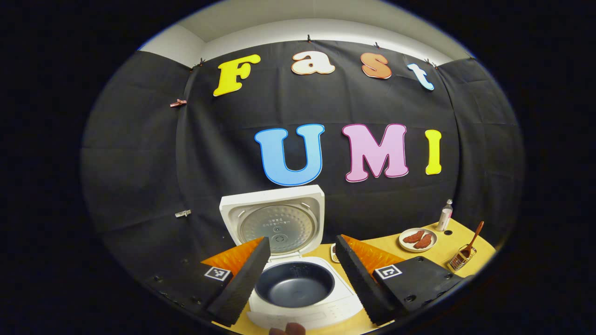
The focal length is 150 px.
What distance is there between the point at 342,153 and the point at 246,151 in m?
0.453

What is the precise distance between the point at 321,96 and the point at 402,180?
61.6 cm

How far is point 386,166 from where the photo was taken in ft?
2.056

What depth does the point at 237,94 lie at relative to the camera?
65.1cm

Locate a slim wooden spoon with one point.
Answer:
(474,237)

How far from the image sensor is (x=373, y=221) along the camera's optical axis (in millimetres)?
649

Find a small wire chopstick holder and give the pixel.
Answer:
(462, 258)

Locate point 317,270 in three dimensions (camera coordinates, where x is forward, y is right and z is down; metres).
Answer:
(0.319, 0.053, 0.313)

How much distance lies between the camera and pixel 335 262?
48.3 cm

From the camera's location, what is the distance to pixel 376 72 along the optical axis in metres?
0.562

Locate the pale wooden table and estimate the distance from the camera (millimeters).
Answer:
(398,251), 442 millimeters

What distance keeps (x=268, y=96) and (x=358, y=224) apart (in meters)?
0.858

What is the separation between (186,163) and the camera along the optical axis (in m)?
0.663

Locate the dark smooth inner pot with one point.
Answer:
(294, 283)

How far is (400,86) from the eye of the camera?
542 mm

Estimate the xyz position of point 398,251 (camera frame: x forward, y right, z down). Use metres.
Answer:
(0.438, 0.431, 0.403)

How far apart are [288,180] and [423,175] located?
72.2 cm

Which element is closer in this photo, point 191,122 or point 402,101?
point 402,101

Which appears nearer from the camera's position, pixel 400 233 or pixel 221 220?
pixel 400 233

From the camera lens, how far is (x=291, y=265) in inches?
13.59
